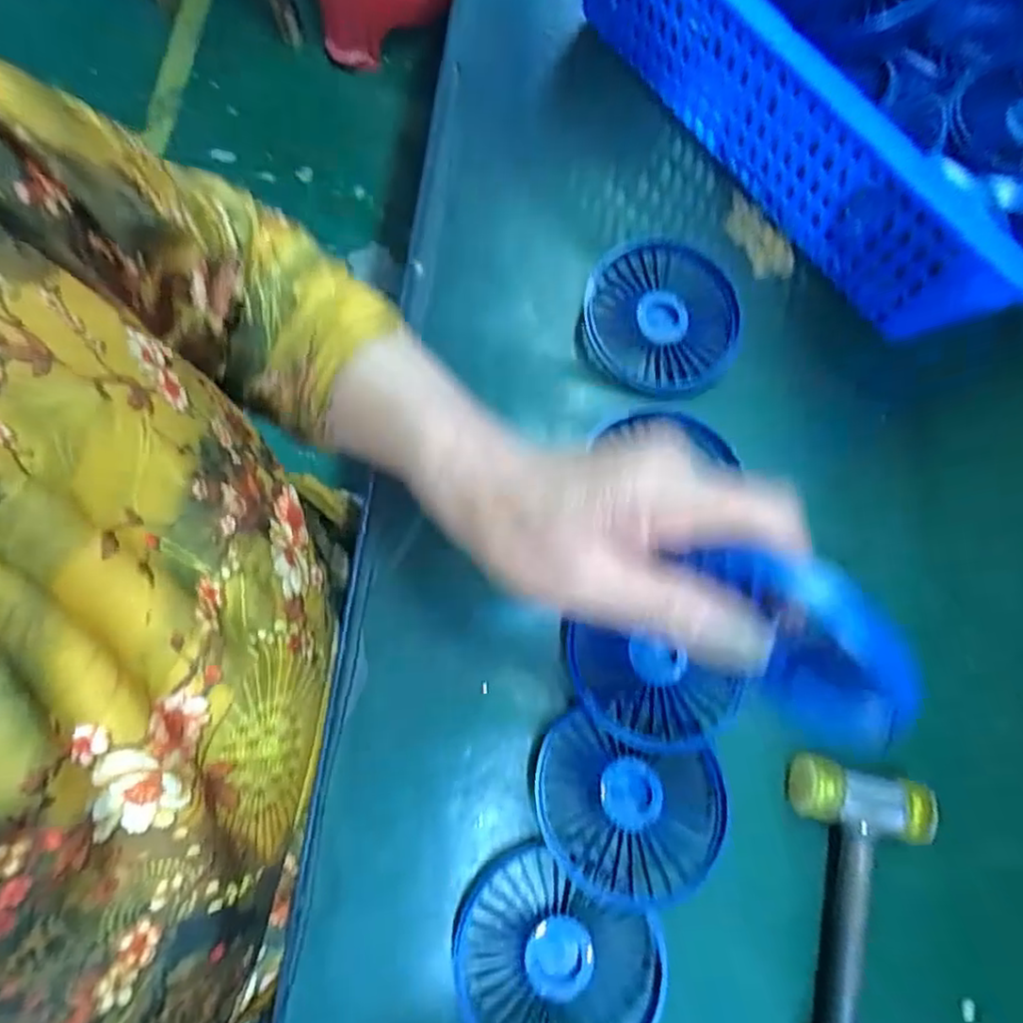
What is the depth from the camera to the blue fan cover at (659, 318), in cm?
37.1
